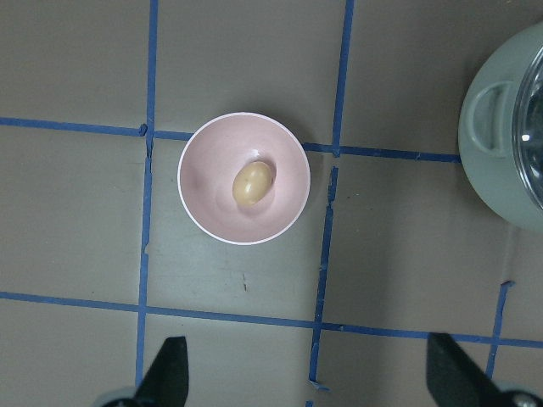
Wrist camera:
the egg near (253, 181) - width:
58 mm
camera range to the egg near (253, 181):
465 mm
